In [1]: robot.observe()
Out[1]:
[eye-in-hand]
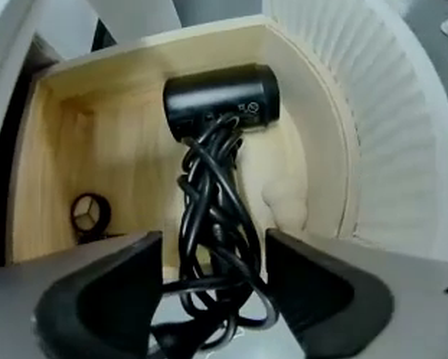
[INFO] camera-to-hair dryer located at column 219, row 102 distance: 20.5 cm
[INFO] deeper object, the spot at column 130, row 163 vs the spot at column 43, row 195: The spot at column 130, row 163
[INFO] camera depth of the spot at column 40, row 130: 20.6 cm
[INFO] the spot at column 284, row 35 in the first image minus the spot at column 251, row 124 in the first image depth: -5.4 cm
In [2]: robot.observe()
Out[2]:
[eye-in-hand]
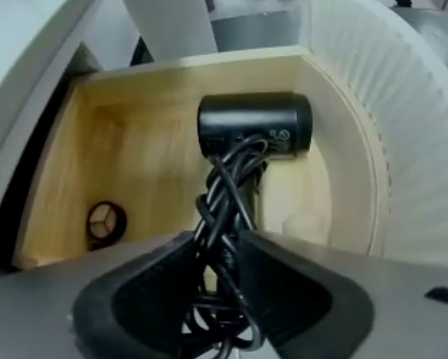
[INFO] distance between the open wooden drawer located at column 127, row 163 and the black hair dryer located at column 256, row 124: 18.8 cm
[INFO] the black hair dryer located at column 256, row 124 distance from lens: 21.1 cm
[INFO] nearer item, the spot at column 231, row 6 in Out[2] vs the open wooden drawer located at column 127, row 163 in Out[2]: The open wooden drawer located at column 127, row 163 in Out[2]
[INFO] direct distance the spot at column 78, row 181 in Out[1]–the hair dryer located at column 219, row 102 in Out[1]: 21.4 cm
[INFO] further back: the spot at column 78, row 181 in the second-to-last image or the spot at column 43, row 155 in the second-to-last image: The spot at column 78, row 181 in the second-to-last image
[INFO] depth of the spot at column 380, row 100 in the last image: 13.9 cm
